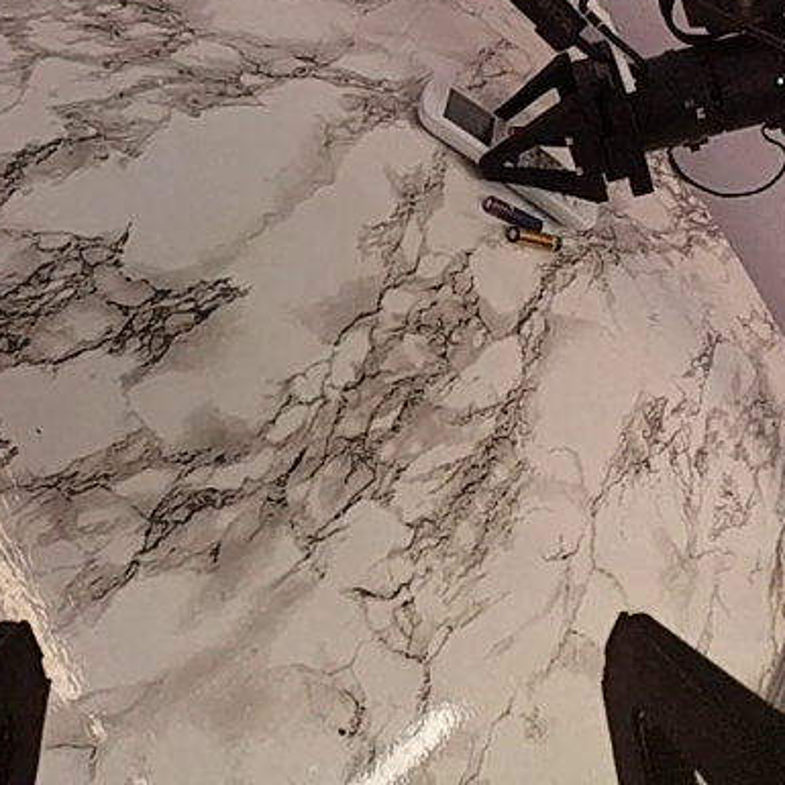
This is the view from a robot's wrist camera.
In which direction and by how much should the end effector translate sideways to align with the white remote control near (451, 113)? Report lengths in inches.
3.4 inches to the right
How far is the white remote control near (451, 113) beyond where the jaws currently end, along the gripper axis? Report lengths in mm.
386 millimeters
